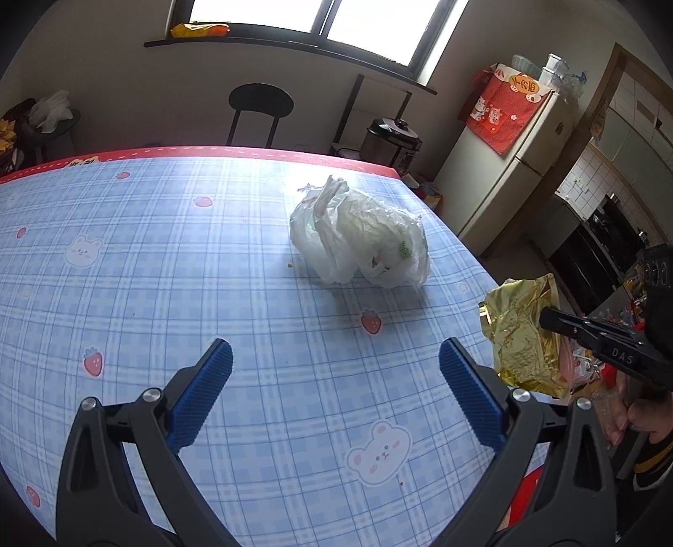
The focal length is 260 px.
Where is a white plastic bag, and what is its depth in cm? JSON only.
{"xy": [342, 228], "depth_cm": 26.1}
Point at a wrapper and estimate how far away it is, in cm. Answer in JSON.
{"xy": [526, 350], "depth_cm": 19.9}
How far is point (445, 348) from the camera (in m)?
0.104
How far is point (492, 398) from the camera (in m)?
0.066
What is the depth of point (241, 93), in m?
0.724
